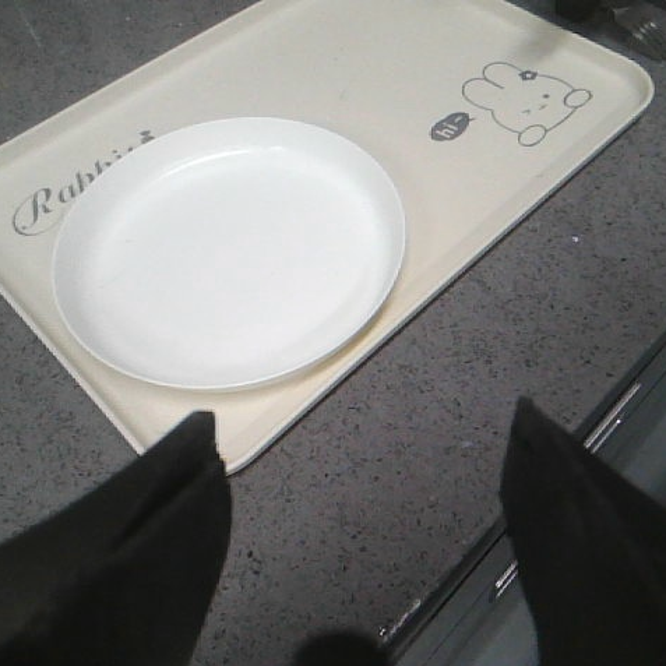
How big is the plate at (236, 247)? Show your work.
Real span ≈ 18.1 cm
Edges: (55, 253), (402, 253)
Apparent span = 402 - 55 = 347 px
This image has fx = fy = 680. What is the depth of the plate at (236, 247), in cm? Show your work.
Depth = focal length · real span / apparent span = 680 · 18.1 / 347 = 35.5 cm
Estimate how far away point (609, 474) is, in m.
0.093
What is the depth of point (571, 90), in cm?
44.2
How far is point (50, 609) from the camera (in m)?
0.063
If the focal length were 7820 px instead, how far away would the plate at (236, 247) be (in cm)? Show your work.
Depth = focal length · real span / apparent span = 7820 · 18.1 / 347 = 407.9 cm
